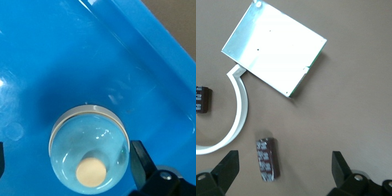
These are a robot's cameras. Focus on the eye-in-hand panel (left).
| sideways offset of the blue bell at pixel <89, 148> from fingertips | 0.7 in right |
